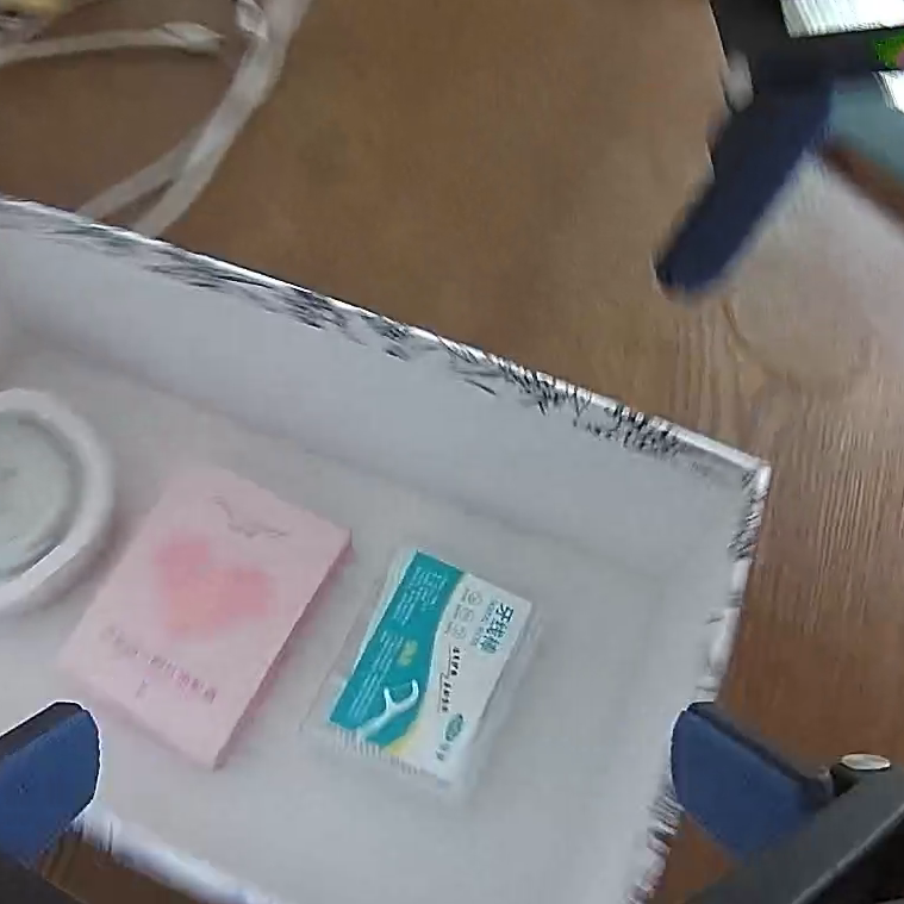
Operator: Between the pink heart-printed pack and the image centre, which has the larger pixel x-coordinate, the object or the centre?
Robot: the centre
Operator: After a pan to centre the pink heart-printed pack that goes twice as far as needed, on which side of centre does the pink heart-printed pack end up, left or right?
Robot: right
